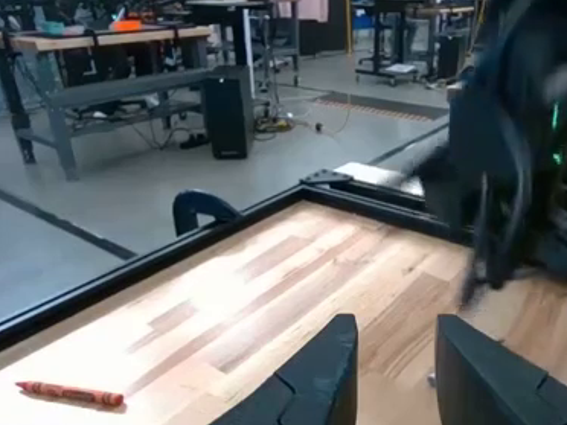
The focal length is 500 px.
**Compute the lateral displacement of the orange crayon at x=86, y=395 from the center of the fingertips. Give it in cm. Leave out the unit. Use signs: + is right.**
-22.1

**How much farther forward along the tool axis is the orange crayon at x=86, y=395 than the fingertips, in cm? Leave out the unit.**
22.4

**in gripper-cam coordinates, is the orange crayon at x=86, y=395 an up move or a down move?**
down

